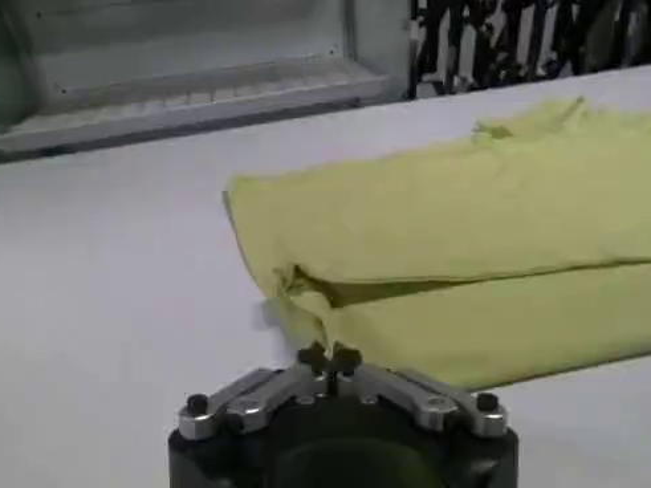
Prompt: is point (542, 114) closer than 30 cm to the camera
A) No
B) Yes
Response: A) No

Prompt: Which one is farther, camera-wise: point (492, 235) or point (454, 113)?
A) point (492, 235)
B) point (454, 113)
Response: B) point (454, 113)

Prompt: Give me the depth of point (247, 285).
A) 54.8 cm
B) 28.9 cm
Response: B) 28.9 cm

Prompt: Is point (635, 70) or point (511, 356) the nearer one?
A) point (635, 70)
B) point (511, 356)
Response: B) point (511, 356)

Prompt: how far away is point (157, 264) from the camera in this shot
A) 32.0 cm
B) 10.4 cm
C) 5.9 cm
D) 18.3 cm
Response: A) 32.0 cm

